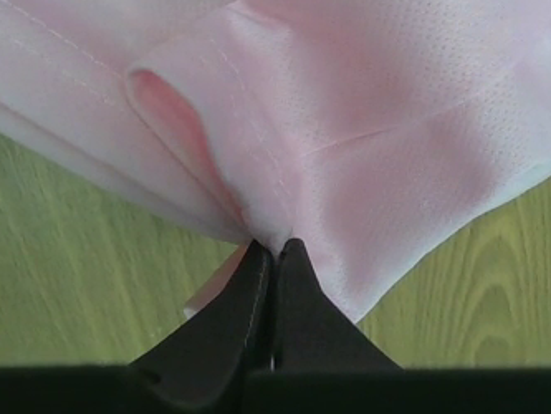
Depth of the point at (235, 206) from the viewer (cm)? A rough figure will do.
14
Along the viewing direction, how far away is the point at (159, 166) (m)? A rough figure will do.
0.14
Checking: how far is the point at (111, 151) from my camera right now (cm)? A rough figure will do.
14
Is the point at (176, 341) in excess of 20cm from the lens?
No.
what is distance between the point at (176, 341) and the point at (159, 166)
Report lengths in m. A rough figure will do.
0.06
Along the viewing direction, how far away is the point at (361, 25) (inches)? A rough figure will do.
6
